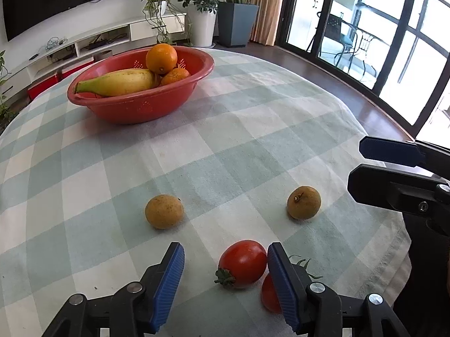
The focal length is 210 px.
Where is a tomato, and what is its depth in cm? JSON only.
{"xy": [243, 264], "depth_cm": 11.5}
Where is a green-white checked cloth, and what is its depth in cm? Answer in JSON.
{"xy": [56, 224], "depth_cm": 14.0}
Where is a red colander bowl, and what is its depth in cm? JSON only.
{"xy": [150, 104], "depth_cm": 18.9}
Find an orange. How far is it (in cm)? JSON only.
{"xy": [161, 59], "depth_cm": 18.8}
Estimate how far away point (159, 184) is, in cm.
17.5
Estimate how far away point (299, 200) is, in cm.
15.3
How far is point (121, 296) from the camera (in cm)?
6.8
